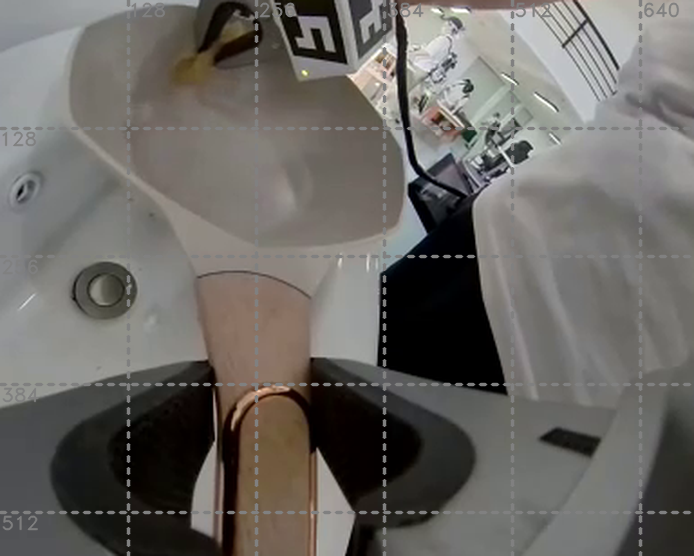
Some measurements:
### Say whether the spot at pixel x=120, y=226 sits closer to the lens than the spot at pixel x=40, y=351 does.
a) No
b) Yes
a) No

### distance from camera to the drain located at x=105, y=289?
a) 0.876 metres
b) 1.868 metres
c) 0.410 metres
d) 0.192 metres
d) 0.192 metres

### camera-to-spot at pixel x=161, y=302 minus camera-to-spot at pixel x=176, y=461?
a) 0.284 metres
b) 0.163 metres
b) 0.163 metres

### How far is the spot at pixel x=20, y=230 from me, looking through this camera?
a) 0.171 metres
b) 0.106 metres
b) 0.106 metres

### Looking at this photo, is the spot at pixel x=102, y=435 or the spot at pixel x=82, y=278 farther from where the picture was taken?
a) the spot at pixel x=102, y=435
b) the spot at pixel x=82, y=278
b) the spot at pixel x=82, y=278

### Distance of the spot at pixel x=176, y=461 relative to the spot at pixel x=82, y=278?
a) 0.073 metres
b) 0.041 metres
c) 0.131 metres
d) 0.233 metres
d) 0.233 metres

